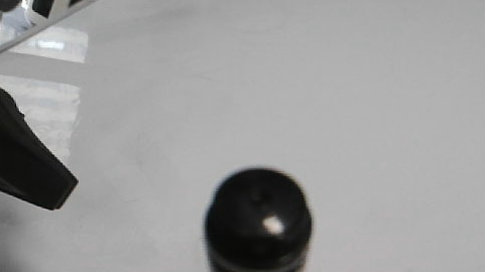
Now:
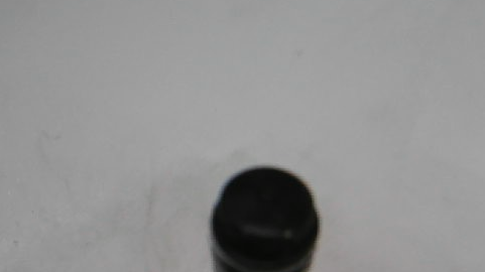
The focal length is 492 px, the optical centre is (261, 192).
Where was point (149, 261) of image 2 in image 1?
out of view
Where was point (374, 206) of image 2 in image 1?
out of view
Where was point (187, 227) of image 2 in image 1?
out of view
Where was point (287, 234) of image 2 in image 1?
moved
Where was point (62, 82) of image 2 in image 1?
hidden
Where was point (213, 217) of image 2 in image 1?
moved
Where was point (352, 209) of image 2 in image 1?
out of view
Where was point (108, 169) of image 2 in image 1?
out of view
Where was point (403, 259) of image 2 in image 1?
out of view
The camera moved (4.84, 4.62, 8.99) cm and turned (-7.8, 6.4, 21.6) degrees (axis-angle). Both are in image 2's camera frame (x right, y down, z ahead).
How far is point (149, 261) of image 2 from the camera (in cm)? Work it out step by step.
Match in image 1: out of view, so can't triangulate
Depth by eye ≈ 22.4 cm
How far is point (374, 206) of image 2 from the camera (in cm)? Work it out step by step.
Match in image 1: out of view, so can't triangulate
Depth by eye ≈ 19.3 cm
